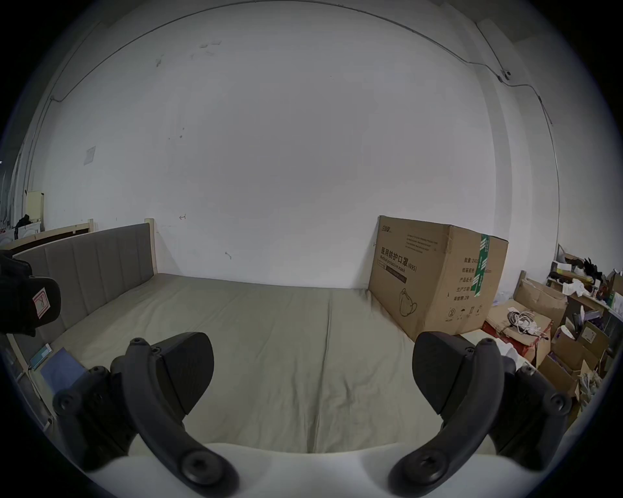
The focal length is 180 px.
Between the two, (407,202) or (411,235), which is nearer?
(411,235)

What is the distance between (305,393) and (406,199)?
1.171 meters

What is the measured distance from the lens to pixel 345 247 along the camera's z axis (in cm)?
113.4

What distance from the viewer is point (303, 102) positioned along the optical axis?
35.76 inches

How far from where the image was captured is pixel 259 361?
0.494 meters

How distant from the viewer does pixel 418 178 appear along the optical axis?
1.046 metres

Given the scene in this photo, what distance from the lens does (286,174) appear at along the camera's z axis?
3.298ft

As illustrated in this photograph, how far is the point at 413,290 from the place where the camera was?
0.718 metres

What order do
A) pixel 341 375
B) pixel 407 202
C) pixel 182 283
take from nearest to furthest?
pixel 341 375 < pixel 182 283 < pixel 407 202

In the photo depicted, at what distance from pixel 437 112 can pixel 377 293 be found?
145.9cm

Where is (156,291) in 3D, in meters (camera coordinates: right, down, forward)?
(-0.857, 0.234, 0.765)

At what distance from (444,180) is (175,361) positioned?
5.006 ft

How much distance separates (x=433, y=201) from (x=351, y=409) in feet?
4.214

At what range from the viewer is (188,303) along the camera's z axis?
29.22 inches

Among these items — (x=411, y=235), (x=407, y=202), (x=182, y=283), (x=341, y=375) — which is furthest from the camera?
(x=407, y=202)

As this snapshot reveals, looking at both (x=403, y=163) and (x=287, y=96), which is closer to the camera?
(x=287, y=96)

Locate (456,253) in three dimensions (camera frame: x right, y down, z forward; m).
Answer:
(0.538, 0.014, 0.550)

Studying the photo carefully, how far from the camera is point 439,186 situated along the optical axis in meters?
1.060

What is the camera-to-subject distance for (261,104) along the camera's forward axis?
0.886m

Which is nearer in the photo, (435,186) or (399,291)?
(399,291)

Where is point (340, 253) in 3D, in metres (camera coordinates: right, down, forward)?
(0.181, 0.027, 1.139)

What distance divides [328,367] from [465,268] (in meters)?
0.639

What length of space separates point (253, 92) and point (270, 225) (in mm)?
888
